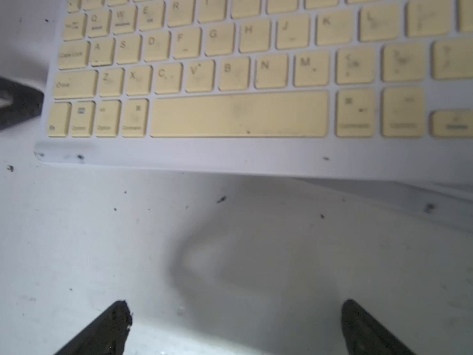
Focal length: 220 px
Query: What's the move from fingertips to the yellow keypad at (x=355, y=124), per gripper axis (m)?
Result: 0.046 right, 0.072 up, 0.022 forward
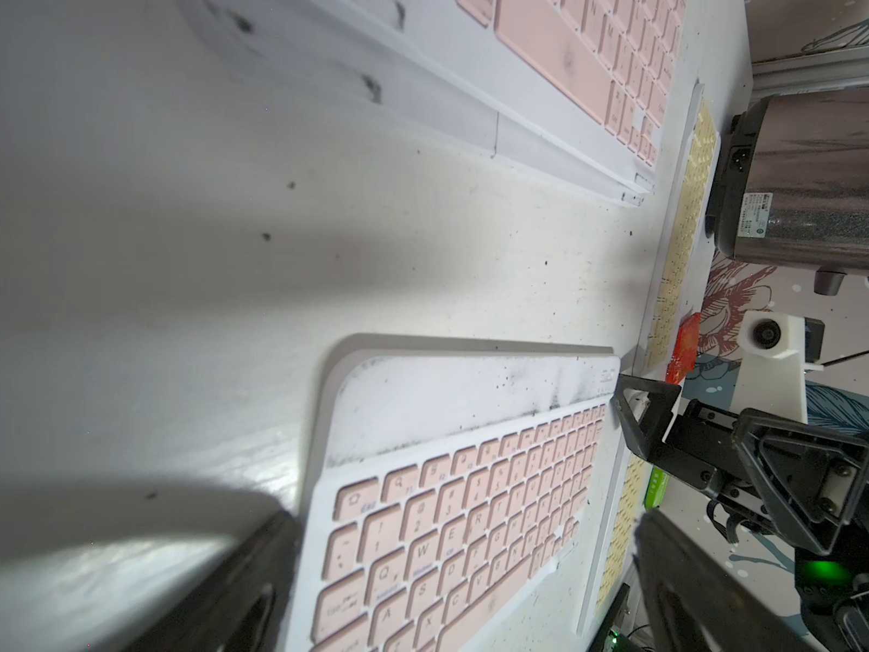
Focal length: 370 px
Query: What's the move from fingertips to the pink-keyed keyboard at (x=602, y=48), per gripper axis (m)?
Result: 0.055 right, 0.112 up, 0.113 forward
